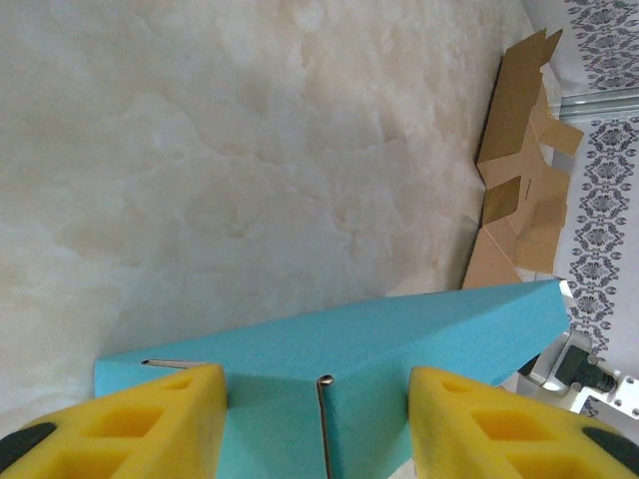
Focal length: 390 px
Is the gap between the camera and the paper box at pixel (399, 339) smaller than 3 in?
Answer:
no
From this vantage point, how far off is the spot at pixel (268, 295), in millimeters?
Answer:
The spot at pixel (268, 295) appears at a camera distance of 228 mm.
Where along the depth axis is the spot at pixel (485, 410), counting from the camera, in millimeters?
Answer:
The z-distance from the camera to the spot at pixel (485, 410) is 71 mm.
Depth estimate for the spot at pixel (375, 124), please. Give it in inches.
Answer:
Measured from the camera, the spot at pixel (375, 124) is 11 in away.
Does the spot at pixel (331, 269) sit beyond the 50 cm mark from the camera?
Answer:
no
